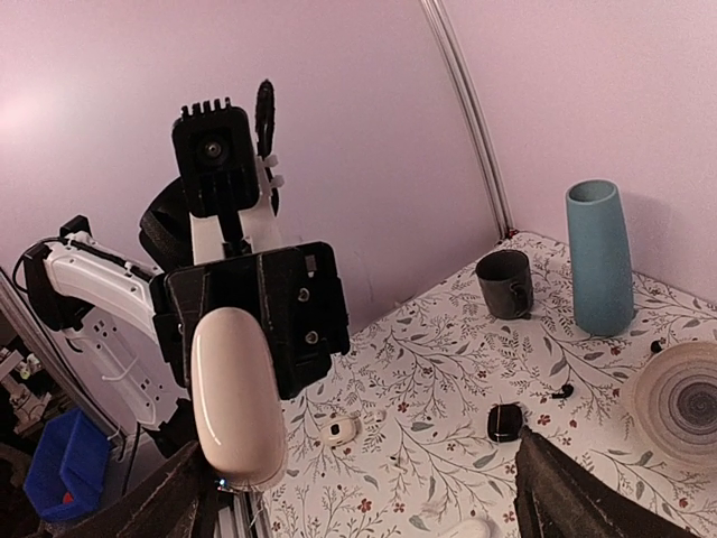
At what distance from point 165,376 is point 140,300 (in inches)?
18.50

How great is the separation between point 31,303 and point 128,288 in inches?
6.72

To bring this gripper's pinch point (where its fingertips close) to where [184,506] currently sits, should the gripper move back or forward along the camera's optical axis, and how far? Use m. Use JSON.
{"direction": "back", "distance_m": 0.020}

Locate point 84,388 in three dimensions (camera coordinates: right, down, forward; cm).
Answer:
(-58.6, 25.8, 63.9)

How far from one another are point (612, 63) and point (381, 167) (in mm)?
463

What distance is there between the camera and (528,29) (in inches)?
19.79

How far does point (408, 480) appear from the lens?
42.7cm

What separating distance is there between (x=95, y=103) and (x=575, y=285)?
2.685 ft

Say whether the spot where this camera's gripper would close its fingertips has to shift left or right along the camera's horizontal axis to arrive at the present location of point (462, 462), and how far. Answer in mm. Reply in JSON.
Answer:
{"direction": "right", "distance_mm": 125}

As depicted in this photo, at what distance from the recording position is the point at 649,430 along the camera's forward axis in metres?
0.317

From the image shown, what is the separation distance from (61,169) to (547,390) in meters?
0.850

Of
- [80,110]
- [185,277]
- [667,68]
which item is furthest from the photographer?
[80,110]

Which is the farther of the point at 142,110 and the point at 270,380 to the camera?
the point at 142,110

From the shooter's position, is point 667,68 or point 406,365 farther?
point 406,365

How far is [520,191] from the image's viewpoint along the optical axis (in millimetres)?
762

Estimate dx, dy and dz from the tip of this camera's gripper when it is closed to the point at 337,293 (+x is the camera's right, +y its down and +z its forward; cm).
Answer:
(-1.3, -3.8, 11.0)

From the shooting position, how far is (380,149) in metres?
0.721

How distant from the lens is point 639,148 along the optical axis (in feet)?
1.436

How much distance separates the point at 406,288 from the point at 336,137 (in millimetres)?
358

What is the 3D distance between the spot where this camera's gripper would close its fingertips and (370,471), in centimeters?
42.9

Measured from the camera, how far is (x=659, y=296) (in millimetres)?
479

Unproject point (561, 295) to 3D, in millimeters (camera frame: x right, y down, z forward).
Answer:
(345, 49, 593)

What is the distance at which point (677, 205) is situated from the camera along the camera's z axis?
1.366ft

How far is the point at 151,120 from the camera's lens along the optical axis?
1.830 ft

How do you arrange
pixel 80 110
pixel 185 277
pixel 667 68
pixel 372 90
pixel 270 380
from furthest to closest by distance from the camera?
1. pixel 372 90
2. pixel 80 110
3. pixel 667 68
4. pixel 185 277
5. pixel 270 380

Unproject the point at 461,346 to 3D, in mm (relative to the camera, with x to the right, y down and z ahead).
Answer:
(164, 130, 597)

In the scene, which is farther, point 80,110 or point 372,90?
point 372,90
